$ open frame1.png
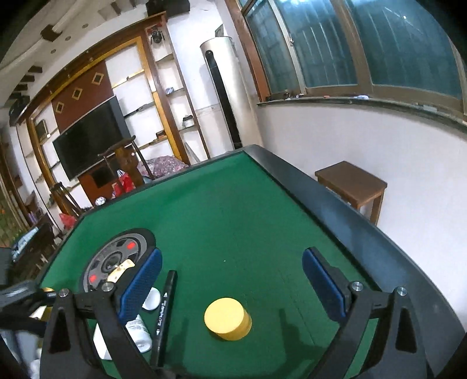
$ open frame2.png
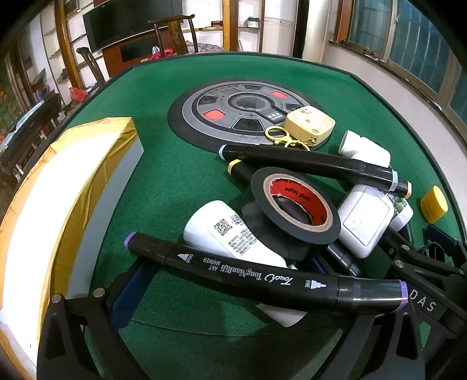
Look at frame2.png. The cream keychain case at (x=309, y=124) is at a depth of 0.17 meters.
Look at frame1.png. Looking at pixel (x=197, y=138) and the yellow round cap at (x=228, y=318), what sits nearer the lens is the yellow round cap at (x=228, y=318).
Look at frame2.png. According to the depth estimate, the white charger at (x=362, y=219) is 0.09 meters from the camera.
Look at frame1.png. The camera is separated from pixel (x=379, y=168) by 0.68 meters.
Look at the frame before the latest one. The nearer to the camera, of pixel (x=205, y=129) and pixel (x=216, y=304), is pixel (x=216, y=304).
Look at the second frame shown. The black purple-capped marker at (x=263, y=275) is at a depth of 0.07 meters.
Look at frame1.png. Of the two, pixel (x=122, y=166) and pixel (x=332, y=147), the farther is pixel (x=122, y=166).
